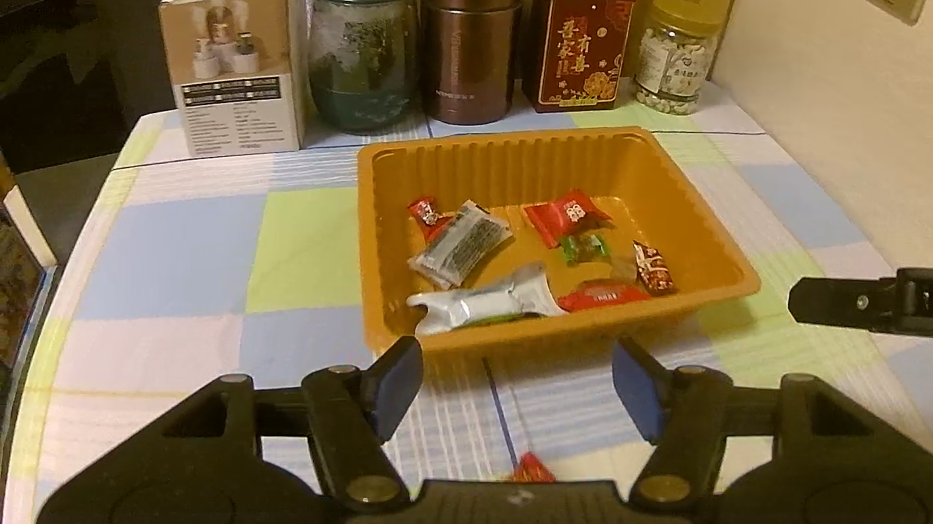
The side of the image the brown canister must move toward to reach the orange plastic tray seen at <723, 245> is the right.
For the grey striped packet seen at <463, 245> to get to the white box seen at <233, 62>, it must be dragged across the image to the left.
The green candy is placed, relative to the white box seen at <233, 62>, to the right in this shot.
the depth move for the red carton seen at <579, 48> to reach the silver packet seen at <486, 301>, relative to the camera, is closer
